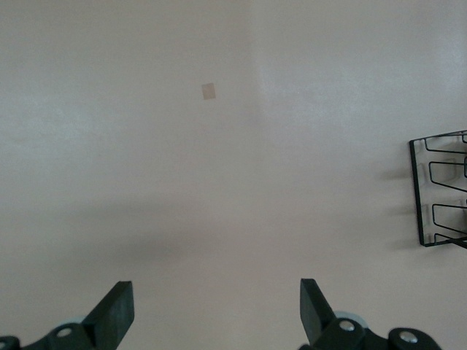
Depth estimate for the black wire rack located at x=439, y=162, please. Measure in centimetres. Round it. The depth is 57 cm.
